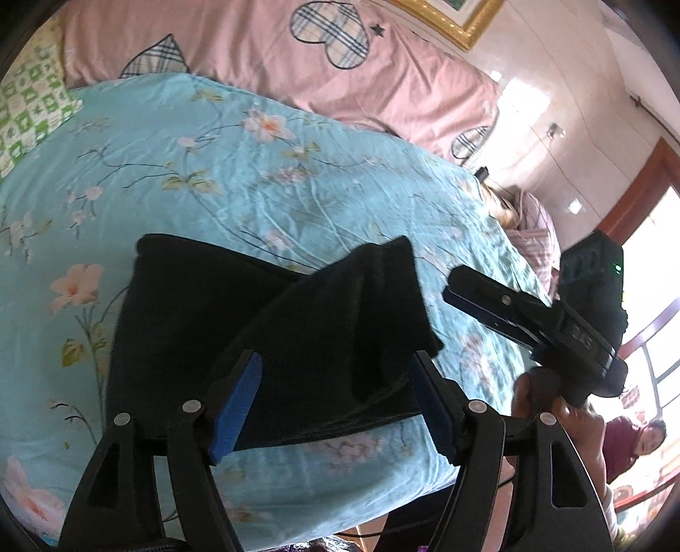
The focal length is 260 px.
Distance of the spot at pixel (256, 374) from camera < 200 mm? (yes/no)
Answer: yes
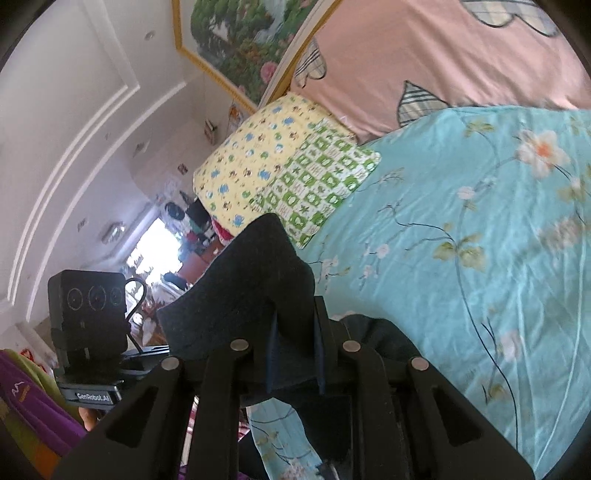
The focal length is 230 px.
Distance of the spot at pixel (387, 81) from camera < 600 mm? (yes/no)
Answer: yes
